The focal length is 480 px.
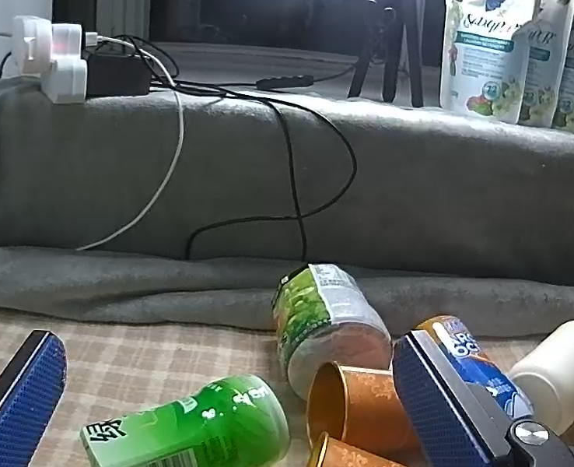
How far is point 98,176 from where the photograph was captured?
16.42 inches

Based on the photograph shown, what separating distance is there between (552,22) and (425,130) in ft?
0.902

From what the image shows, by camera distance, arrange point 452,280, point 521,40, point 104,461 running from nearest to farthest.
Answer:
point 104,461 → point 452,280 → point 521,40

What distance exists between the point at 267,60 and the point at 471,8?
2.289ft

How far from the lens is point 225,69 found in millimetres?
1108

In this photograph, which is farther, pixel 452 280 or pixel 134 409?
pixel 452 280

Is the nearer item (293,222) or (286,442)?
(286,442)

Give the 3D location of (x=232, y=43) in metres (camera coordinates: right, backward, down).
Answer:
(-0.130, -1.122, -0.470)

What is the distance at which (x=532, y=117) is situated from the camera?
0.543m

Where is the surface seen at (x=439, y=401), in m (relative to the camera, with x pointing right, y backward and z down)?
(0.032, -0.092, 0.035)

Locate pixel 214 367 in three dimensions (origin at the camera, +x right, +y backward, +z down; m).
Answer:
(-0.058, -0.381, 0.111)

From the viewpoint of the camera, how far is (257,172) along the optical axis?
422 millimetres

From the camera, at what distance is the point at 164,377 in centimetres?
36.0

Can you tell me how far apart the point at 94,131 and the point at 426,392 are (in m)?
0.385

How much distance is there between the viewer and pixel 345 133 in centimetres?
41.4

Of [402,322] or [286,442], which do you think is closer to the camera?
[286,442]

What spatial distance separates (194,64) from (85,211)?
30.39 inches

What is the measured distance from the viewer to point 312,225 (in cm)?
44.5

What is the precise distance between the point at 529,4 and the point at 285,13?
75.2cm

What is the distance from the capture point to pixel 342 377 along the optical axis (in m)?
0.289

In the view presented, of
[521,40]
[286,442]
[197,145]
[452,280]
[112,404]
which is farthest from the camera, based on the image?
[521,40]

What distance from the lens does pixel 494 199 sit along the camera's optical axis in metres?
0.445

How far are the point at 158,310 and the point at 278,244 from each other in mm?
127
